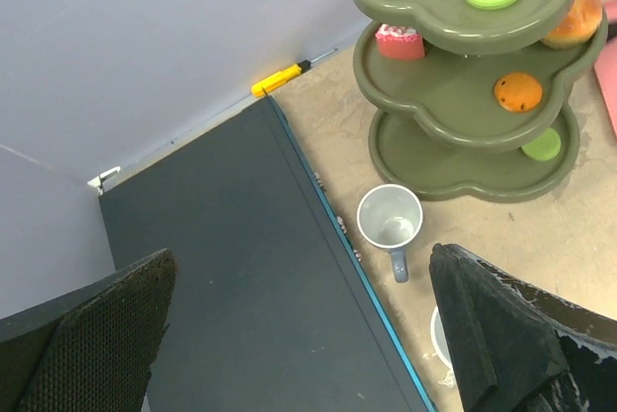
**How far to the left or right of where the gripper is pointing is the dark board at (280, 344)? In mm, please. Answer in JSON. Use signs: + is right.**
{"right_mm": -49}

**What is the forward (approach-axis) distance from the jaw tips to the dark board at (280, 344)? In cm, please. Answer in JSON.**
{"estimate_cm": 10.4}

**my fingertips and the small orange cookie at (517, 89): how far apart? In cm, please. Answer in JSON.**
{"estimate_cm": 32.5}

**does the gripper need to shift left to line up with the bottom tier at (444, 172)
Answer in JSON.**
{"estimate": false}

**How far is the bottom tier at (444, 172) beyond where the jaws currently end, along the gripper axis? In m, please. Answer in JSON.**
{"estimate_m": 0.285}

